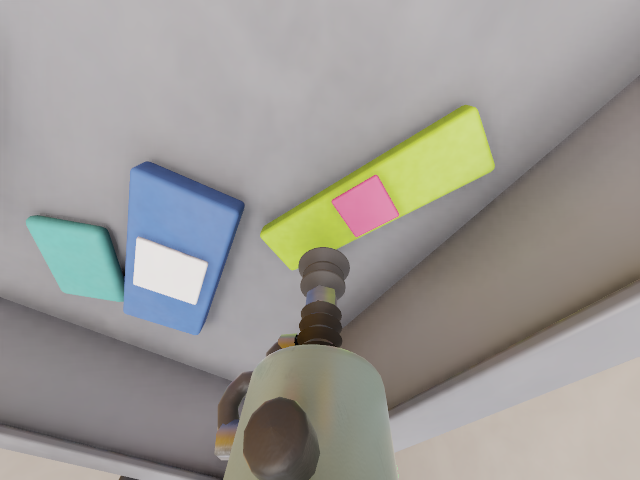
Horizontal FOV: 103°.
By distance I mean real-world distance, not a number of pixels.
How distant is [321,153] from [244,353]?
0.206 meters

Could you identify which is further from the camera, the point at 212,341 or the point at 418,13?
the point at 212,341

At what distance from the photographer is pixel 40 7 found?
4.39 inches

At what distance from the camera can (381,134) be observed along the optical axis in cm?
13.3

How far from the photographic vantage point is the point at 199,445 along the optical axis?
0.749 ft

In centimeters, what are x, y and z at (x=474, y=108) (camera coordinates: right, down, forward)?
(6.9, -5.8, 11.4)

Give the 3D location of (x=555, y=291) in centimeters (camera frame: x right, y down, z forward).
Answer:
(9.2, 2.0, 10.0)

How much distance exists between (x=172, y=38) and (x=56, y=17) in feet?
0.166

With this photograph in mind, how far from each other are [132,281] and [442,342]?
201mm

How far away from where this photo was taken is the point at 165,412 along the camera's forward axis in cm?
23.1

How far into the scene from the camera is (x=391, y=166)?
0.423ft

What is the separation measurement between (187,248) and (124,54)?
0.101 meters

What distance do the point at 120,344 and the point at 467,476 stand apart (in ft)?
6.947

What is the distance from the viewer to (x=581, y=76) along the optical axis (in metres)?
0.115

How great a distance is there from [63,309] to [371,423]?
0.293 m

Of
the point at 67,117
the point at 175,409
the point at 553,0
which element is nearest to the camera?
the point at 553,0

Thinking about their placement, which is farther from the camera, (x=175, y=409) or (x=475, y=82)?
(x=175, y=409)

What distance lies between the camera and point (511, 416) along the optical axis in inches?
58.63

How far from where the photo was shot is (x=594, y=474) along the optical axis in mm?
1138

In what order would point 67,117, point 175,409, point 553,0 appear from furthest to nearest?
point 175,409, point 67,117, point 553,0

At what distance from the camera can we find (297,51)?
0.379 ft

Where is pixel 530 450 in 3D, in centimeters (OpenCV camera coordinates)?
(110.8, 110.8, 135.1)

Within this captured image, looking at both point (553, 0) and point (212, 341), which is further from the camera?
point (212, 341)
